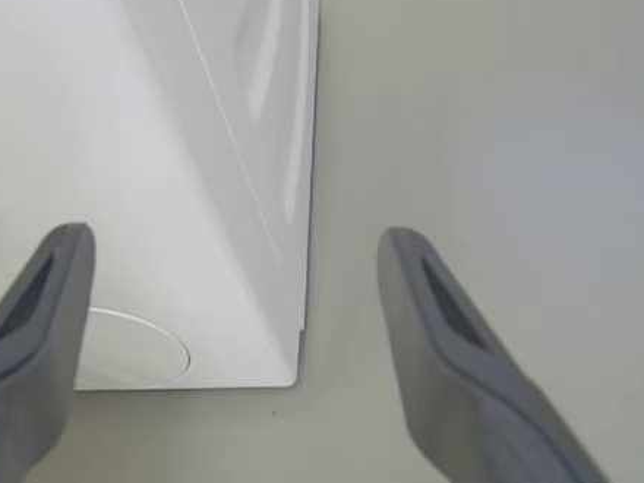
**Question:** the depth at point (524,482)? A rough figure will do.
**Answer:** 7 centimeters from the camera.

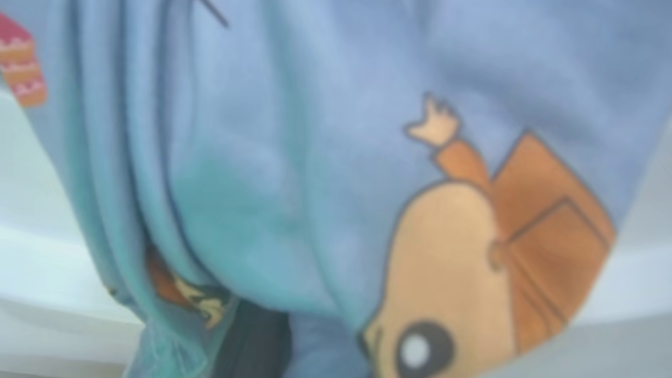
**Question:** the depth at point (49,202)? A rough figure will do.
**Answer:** 11 centimeters from the camera.

